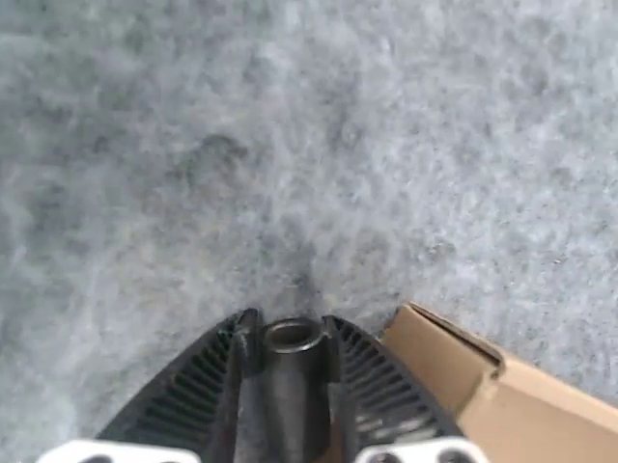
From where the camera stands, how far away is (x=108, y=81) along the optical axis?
0.11m

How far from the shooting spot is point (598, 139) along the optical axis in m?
0.17

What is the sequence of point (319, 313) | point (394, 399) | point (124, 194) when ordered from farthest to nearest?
point (319, 313) > point (124, 194) > point (394, 399)

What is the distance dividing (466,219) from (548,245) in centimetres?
4.1

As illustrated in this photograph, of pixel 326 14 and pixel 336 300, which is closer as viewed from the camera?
pixel 326 14

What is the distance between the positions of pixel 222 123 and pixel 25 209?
5.2 cm

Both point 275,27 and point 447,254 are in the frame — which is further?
point 447,254

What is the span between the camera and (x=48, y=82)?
0.337 feet

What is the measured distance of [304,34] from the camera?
0.12 m

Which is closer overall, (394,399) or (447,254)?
(394,399)

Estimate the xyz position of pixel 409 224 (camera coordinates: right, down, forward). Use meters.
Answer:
(0.031, -0.003, 0.147)

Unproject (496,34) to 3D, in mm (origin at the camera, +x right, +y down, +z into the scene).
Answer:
(57, -64, 140)

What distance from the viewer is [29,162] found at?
0.10 metres

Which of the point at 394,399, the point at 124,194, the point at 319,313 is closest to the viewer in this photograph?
the point at 394,399

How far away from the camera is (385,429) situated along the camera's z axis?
80 millimetres

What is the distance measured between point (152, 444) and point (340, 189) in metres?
0.09

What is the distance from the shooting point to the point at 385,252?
0.15 metres

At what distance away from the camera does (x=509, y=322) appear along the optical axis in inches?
6.81

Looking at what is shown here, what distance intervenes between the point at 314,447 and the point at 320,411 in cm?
1.1

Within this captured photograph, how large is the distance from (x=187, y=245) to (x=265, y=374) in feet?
0.14

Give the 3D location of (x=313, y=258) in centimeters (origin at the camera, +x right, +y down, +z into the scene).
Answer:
(-0.2, 0.8, 13.7)

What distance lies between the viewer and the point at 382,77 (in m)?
0.13

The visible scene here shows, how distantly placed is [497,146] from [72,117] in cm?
13.0
